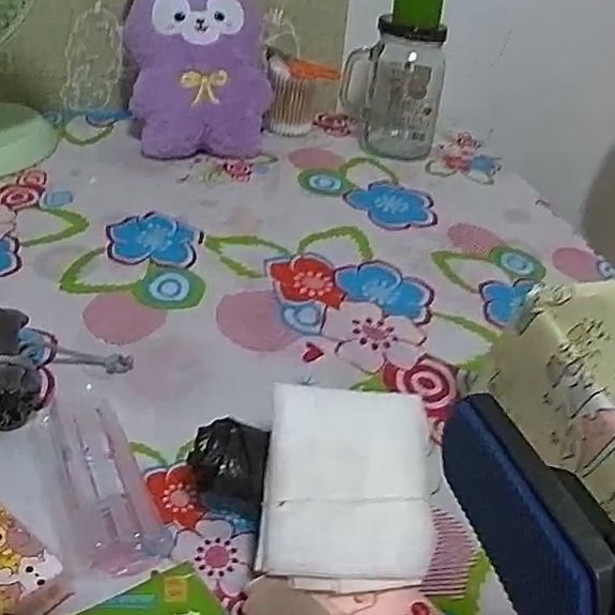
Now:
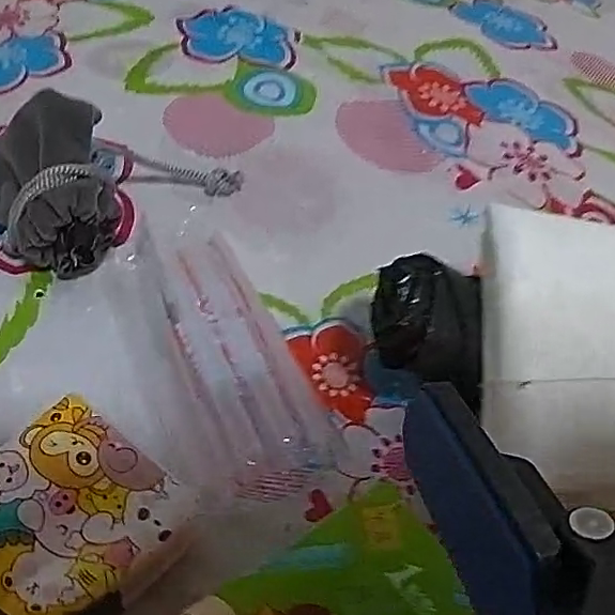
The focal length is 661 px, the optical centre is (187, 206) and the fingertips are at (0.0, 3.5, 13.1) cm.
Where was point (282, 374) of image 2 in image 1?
[132, 496]
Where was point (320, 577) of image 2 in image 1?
[132, 612]
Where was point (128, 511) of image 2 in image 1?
[21, 568]
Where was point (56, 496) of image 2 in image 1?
out of view
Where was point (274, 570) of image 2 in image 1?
[104, 607]
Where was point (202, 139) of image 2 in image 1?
[110, 330]
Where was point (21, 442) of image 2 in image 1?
out of view
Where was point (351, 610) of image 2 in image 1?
out of view
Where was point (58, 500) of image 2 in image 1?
out of view
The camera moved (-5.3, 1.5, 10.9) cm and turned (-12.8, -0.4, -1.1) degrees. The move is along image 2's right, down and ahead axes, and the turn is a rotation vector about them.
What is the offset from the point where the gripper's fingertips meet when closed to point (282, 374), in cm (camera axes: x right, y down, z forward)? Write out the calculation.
In image 1: (132, 496)
Lens distortion: large, but it mostly cancels out here
With the camera's turn undone = (132, 496) rotated by (12.8, 0.4, 1.1) degrees = (136, 332)
Disparity in x = 136 - 282 = -146 px
Pixels from centre = 136 - 187 = -51 px
Depth = (focal length * move right - pixels from centre * move ahead) / disparity = (661 * (-5.3) - (-51) * 10.9) / (-146) = (-3503.3 - (-555.9)) / (-146) = -2947.4 / (-146) = 20.2 cm
Right of the camera = (x - centre x) * depth / focal length = (282 - 187) * 20.2 / 661 = 2.9 cm
Down from the camera = (y - centre y) * depth / focal length = (374 - 206) * 20.2 / 661 = 5.1 cm
Offset = (right, down, depth) - fingertips = (2.9, 5.1, 20.2) - (0.0, 3.5, 13.1) = (2.9, 1.6, 7.1) cm
Would the fingertips close on that exact spot? no
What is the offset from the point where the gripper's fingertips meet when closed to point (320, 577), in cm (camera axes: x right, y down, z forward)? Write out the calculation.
In image 1: (132, 612)
Lens distortion: too large to triangulate
Depth by eye ≈ 13.4 cm
Right of the camera ≈ 3.1 cm
Down from the camera ≈ 8.6 cm
Offset = (right, down, depth) - fingertips = (3.1, 8.6, 13.4) - (0.0, 3.5, 13.1) = (3.1, 5.1, 0.3) cm
Would the fingertips close on that exact spot? no
